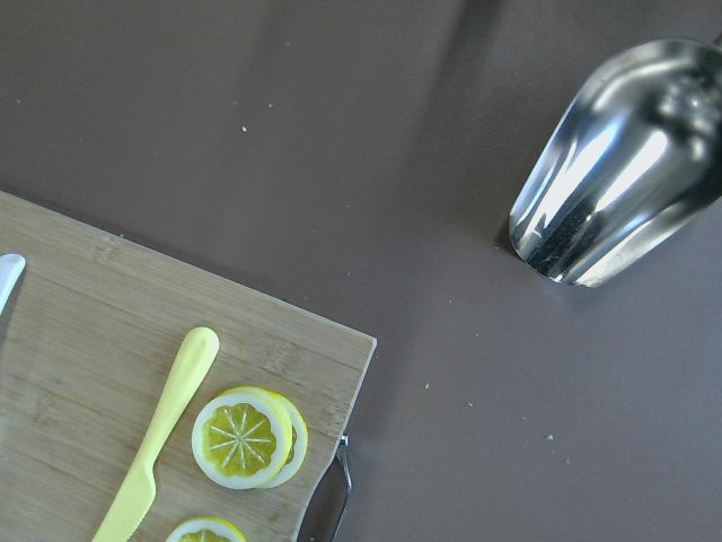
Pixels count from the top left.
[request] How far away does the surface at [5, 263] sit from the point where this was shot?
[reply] about 33.4 centimetres
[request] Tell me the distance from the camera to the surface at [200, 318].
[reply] about 32.9 centimetres
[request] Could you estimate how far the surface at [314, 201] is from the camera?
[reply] about 34.2 centimetres
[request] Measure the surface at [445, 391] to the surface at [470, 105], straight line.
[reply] about 18.2 centimetres
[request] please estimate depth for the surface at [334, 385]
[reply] about 31.9 centimetres
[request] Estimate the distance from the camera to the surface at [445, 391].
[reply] about 32.9 centimetres
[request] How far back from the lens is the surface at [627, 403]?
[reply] about 31.7 centimetres
